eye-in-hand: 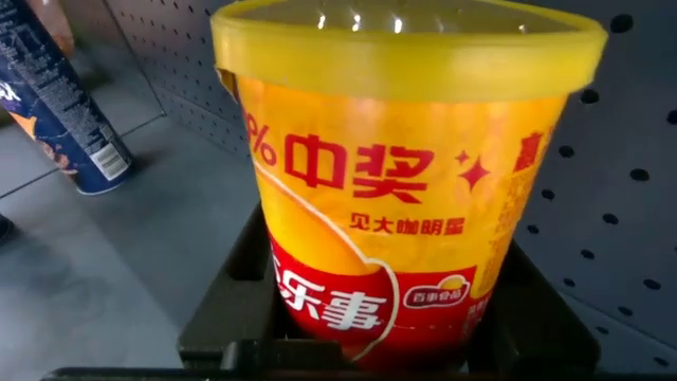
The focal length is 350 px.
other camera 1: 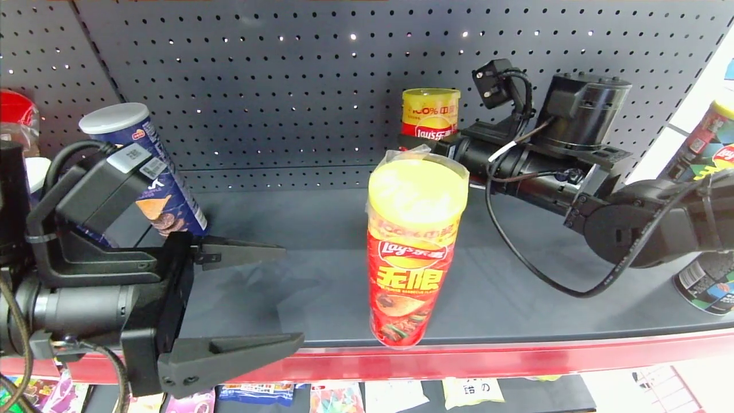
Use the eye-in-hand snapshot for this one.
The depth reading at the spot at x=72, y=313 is 25.8 centimetres.
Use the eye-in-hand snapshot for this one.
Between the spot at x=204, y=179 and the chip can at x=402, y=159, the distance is 33.8 centimetres.
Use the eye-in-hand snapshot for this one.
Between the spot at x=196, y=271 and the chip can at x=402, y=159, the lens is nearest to the chip can at x=402, y=159.
